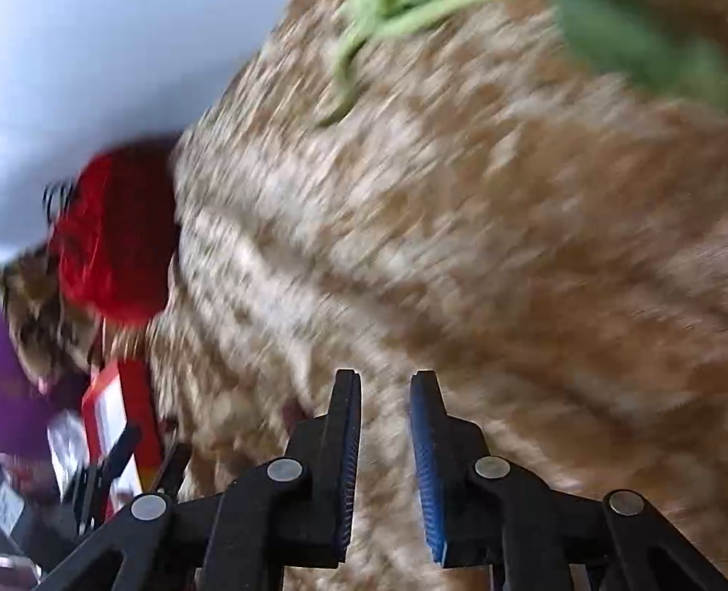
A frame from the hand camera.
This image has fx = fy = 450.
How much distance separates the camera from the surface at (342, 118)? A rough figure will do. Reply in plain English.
Looks like 207 mm.
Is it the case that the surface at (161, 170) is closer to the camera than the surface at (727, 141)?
no
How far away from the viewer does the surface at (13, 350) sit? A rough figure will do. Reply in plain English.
Maybe 568 mm.
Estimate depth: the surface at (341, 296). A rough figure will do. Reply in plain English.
I'd say 198 mm.
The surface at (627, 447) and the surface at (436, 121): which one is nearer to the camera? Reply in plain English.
The surface at (627, 447).
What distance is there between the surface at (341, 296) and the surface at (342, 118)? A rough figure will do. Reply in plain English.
That's roughly 88 mm.
